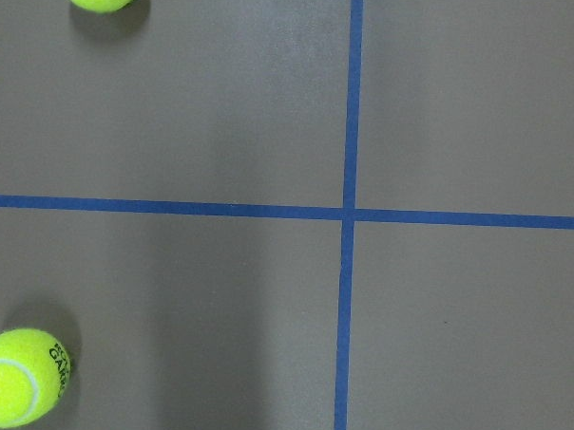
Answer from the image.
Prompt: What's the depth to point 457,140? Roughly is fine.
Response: 363 millimetres.

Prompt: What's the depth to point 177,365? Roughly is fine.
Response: 364 millimetres.

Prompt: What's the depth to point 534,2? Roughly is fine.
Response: 366 millimetres.

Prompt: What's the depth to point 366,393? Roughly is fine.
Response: 360 millimetres.

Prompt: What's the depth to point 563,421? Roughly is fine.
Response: 356 millimetres.

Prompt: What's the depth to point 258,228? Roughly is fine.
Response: 365 millimetres.

